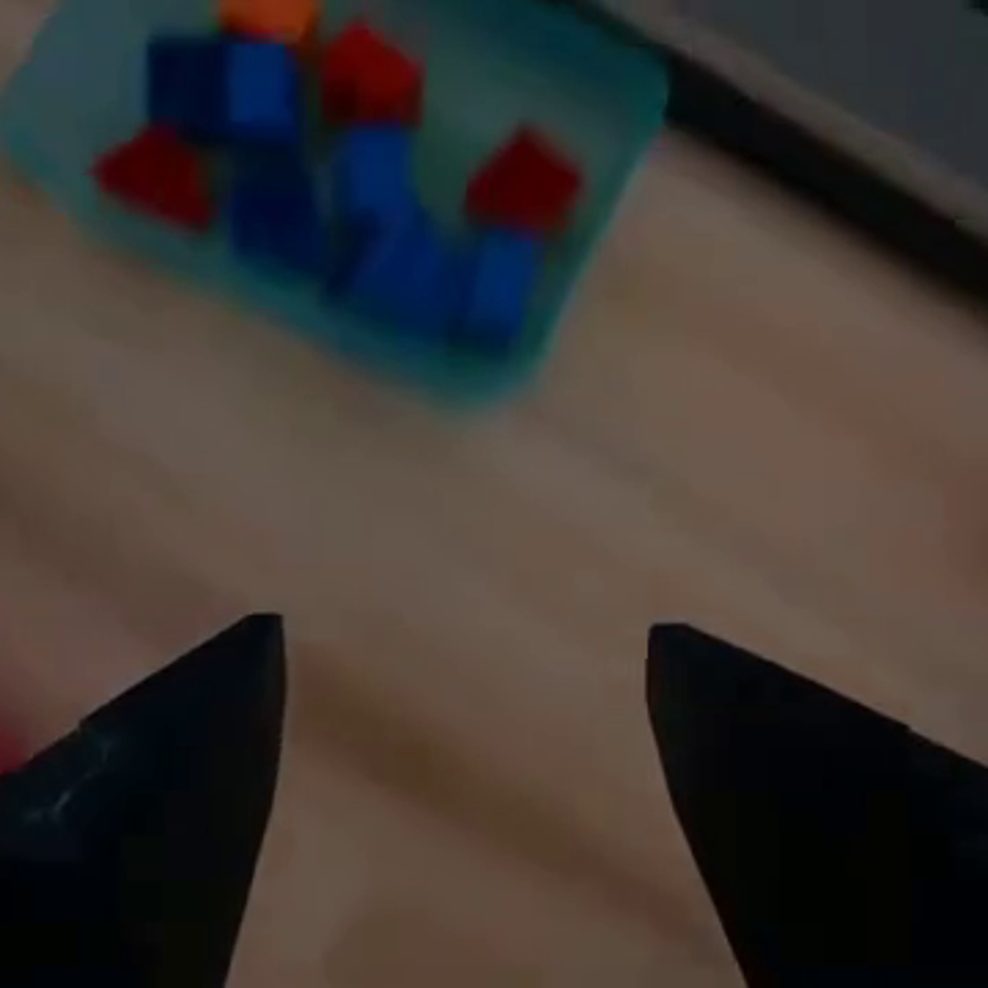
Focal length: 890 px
- the red block at pixel (x=522, y=196) width, estimated: 3.5cm
- breadth of the small blue studded plastic brick at pixel (x=374, y=177): 2.5cm
- the small blue studded plastic brick at pixel (x=374, y=177) ↔ the red block at pixel (x=522, y=196) distance: 5.3cm
